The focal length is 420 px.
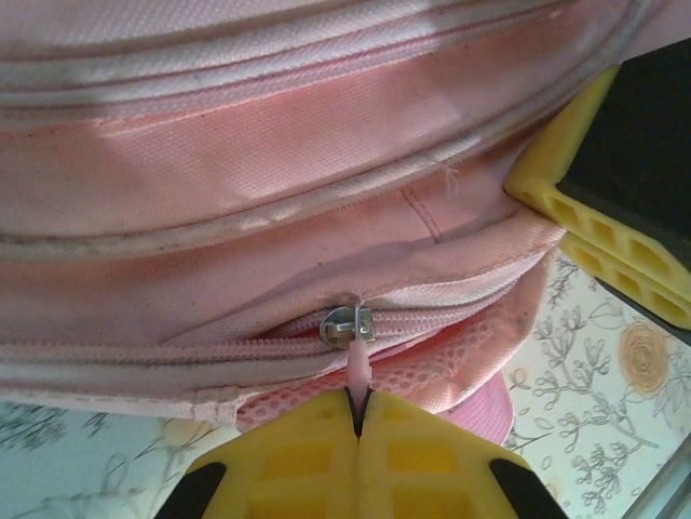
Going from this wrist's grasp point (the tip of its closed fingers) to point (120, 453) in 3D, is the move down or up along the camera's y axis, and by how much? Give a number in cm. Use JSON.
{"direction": "down", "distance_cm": 2.6}

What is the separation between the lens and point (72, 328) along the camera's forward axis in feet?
0.332

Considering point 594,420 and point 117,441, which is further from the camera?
point 594,420

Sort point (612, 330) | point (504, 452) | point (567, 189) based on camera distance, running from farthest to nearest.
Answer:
point (612, 330) → point (567, 189) → point (504, 452)

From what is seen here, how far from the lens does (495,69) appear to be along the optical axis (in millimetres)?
111

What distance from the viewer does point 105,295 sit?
102 mm

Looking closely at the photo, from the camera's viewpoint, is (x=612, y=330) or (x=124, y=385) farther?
(x=612, y=330)

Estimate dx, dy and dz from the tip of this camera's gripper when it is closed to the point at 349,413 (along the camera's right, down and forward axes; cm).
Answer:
(-0.2, -0.5, -1.4)

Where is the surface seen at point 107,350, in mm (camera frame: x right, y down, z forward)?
(-58, 22, 100)

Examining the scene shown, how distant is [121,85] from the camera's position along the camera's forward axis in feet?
0.287

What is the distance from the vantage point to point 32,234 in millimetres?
95

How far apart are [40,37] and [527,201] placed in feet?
0.383

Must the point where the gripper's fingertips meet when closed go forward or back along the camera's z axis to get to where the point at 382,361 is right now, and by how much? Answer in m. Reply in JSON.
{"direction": "forward", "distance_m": 0.028}

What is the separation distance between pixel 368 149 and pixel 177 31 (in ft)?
0.159

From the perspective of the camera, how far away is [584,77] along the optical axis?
4.71 inches

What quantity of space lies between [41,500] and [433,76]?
16.2 centimetres

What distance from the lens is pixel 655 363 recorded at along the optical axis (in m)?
0.232

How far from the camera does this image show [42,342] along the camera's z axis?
3.93 inches

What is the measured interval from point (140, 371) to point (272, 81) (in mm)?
76

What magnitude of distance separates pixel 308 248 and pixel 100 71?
0.059m

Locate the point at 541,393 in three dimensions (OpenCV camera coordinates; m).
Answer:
(0.091, 0.063, 0.198)

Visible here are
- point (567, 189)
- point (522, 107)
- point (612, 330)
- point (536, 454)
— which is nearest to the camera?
point (567, 189)

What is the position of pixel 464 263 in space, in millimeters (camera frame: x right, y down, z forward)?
(31, 1, 112)

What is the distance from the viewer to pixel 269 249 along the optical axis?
0.351 feet

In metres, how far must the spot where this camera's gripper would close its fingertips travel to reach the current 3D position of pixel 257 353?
0.030

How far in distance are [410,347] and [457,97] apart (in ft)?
0.230

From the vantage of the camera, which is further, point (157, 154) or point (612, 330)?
point (612, 330)
